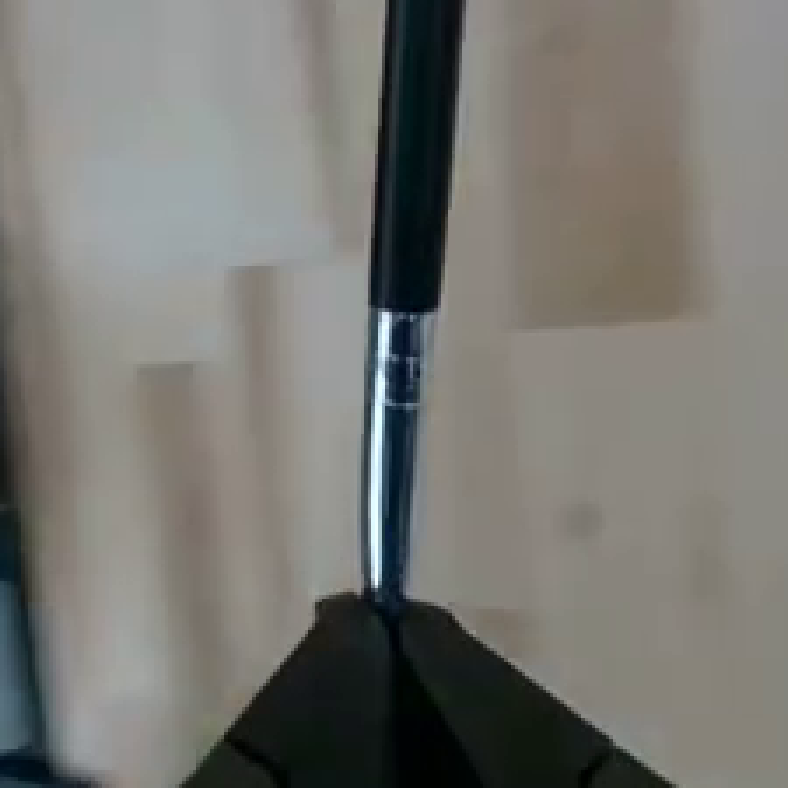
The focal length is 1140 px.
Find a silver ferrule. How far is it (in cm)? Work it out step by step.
Location: (401, 344)
Opposite edges: (373, 596), (404, 314)
Size in the image = sqrt((404 - 373)^2 + (596 - 314)^2) = 284 px
Physical size: about 2.6 cm
Depth = focal length * physical size / size in the image = 1140 * 2.6 / 284 = 10.4 cm
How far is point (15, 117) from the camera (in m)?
0.379
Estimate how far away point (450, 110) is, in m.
0.094
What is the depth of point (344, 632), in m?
0.097
